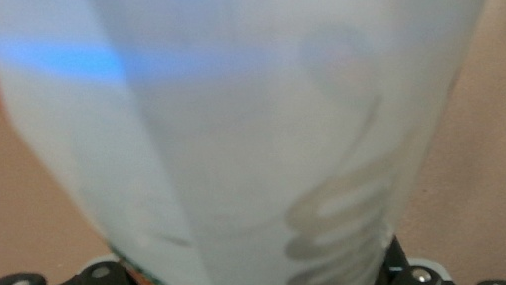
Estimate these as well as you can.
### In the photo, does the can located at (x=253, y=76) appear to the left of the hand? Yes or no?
yes

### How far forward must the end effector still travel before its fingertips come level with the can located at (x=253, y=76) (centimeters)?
2.6cm

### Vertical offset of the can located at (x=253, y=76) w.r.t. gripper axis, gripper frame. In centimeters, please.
up: 7.1cm

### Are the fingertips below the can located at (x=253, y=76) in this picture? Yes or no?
yes

